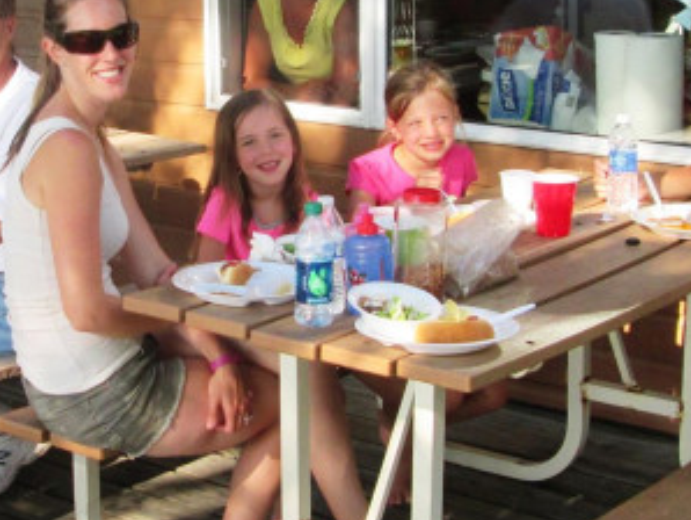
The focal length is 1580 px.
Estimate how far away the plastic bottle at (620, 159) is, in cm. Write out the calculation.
Opposite edges: (626, 114), (622, 217)
True size: about 24.1 cm
Size in the image = sqrt((626 - 622)^2 + (217 - 114)^2) = 103 px
Distance from the camera = focal length * true size / size in the image = 1580 * 24.1 / 103 = 369.7 cm
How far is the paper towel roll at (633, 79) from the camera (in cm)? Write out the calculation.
Opposite edges: (642, 32), (641, 139)
True size: about 29.5 cm
Size in the image = sqrt((642 - 641)^2 + (139 - 32)^2) = 107 px
Distance from the camera = focal length * true size / size in the image = 1580 * 29.5 / 107 = 435.6 cm
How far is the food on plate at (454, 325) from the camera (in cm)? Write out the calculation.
Opposite edges: (414, 331), (494, 331)
True size: about 13.8 cm
Size in the image = 494 - 414 = 80 px
Distance from the camera = focal length * true size / size in the image = 1580 * 13.8 / 80 = 272.6 cm
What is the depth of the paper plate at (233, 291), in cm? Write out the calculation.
Opposite edges: (172, 284), (295, 284)
True size: about 23.9 cm
Size in the image = 295 - 172 = 123 px
Distance from the camera = focal length * true size / size in the image = 1580 * 23.9 / 123 = 307.0 cm
